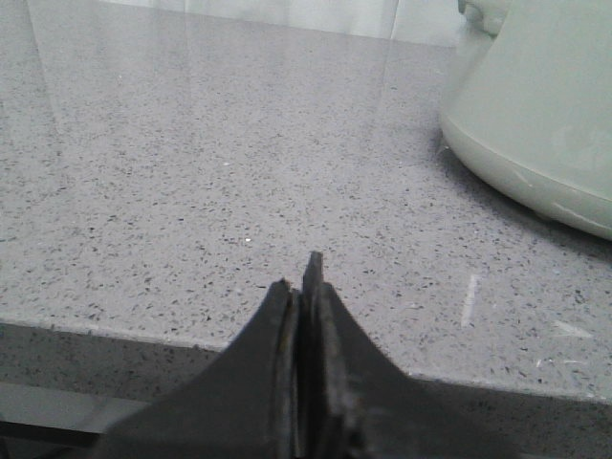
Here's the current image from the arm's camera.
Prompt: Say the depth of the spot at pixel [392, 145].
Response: about 0.364 metres

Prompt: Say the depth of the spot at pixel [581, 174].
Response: about 0.240 metres

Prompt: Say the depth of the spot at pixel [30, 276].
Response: about 0.200 metres

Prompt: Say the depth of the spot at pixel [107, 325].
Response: about 0.181 metres

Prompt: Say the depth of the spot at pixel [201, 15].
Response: about 0.732 metres

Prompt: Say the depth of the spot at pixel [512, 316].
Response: about 0.208 metres

